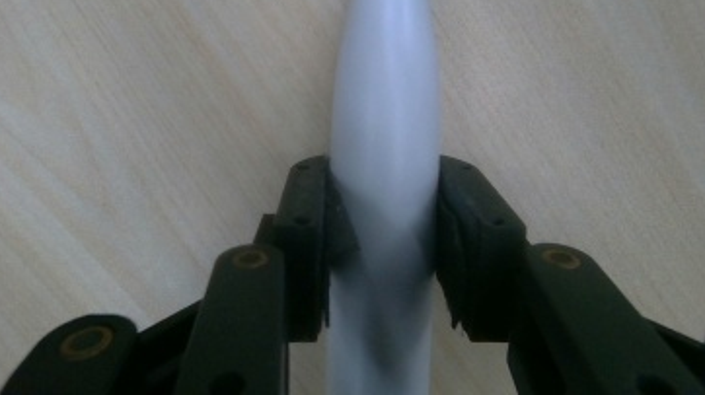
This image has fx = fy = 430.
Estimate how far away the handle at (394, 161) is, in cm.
8.9
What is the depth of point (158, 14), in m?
0.114
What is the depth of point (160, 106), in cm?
11.8
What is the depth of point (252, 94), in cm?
11.8
